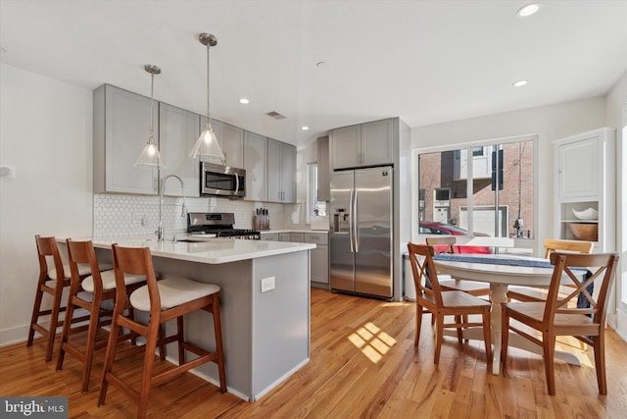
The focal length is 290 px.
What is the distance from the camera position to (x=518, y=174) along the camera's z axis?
3797 mm

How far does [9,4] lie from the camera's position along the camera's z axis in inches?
73.4

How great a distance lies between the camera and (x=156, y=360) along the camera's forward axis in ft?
7.45

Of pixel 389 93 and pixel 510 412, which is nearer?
pixel 510 412

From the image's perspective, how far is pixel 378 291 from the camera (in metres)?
4.02

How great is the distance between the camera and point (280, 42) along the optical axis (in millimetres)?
2271

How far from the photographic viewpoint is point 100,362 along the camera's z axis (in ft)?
7.45

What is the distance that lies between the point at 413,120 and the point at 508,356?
298cm

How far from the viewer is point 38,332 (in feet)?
8.30

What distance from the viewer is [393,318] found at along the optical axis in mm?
3268

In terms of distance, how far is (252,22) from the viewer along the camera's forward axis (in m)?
2.04

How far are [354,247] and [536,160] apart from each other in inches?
99.8

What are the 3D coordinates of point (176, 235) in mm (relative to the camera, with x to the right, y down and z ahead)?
(-1698, 329, 3658)

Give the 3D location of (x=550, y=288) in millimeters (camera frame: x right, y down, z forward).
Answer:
(1471, 493, 1831)

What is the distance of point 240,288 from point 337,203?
2744 millimetres

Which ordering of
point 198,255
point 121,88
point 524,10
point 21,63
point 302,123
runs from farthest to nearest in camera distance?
point 302,123
point 121,88
point 21,63
point 524,10
point 198,255

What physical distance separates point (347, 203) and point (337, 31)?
8.16 ft

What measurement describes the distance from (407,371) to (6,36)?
12.7ft

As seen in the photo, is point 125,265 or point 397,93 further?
point 397,93

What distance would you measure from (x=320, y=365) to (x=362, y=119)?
3.10m

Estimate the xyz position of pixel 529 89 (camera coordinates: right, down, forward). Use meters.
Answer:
(2.28, -1.26, 3.10)

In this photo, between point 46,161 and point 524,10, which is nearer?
point 524,10

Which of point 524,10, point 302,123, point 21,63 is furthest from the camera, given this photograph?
point 302,123
